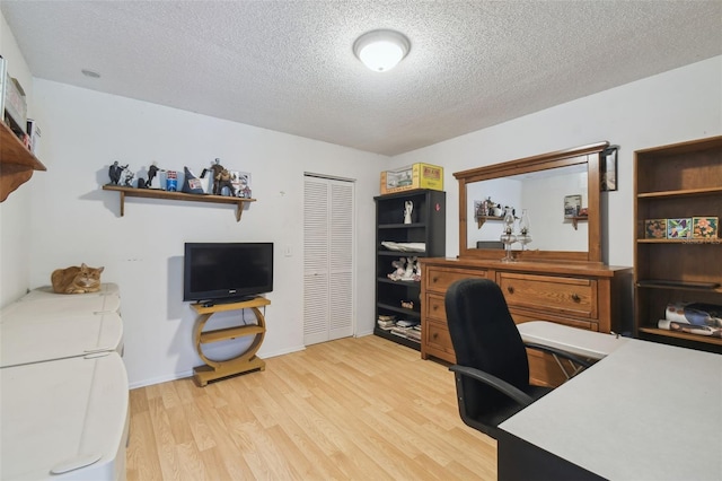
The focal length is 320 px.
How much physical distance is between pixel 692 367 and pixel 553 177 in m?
1.92

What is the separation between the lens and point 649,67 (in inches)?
86.7

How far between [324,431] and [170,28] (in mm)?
2617

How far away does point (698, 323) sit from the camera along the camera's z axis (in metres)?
1.94

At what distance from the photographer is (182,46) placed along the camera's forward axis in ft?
6.53

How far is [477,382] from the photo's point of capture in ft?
4.63

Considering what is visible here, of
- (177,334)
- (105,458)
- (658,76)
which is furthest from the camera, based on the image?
(177,334)

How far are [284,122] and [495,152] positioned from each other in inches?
85.7

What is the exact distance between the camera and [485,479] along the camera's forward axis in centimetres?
168

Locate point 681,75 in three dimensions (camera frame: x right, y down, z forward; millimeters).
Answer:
(2198, -1132, 2203)

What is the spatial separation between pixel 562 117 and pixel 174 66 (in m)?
3.10

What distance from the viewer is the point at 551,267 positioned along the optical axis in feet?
7.91

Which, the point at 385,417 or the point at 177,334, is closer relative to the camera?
the point at 385,417

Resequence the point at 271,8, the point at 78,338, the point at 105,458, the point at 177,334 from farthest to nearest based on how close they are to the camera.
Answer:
the point at 177,334 > the point at 271,8 > the point at 78,338 > the point at 105,458

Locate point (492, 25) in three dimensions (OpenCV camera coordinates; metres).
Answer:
(0.73, -1.19, 1.78)

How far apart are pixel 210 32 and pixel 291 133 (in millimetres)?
1763

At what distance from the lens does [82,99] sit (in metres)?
2.54

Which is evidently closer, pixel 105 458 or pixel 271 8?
pixel 105 458

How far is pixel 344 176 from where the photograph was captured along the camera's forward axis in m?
4.09

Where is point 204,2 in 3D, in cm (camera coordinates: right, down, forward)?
(-78, -119, 161)

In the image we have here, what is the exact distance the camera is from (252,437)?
6.77 ft

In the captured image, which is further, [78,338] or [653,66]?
[653,66]

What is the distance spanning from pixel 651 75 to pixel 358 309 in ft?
11.7
